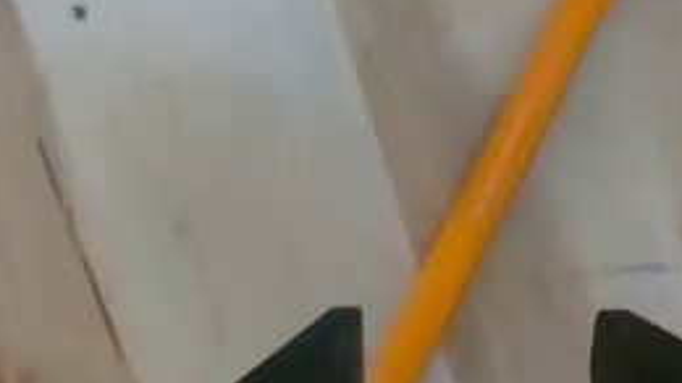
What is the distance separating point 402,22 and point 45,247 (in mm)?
61

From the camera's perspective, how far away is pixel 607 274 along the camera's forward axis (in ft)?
0.455

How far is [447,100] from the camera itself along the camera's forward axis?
0.133 m

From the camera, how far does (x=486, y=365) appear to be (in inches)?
5.28

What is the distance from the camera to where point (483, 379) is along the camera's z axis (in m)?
0.134

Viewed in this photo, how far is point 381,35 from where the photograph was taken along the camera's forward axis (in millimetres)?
130

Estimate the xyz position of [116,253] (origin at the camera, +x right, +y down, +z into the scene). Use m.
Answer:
(-0.031, 0.009, 0.122)

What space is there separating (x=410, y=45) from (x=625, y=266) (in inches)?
2.03

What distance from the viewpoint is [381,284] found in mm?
131

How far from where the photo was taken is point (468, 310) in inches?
5.26

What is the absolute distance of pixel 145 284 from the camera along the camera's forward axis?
123 millimetres

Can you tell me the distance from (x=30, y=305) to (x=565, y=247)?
0.081 meters

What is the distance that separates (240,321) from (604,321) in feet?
0.175

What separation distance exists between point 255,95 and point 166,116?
0.043ft

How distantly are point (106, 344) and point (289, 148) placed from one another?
0.038 meters

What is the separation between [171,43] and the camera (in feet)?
0.407

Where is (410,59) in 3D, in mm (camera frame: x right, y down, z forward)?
(11, -20, 131)

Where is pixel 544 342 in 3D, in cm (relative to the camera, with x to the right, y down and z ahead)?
(3.3, 2.5, 13.6)
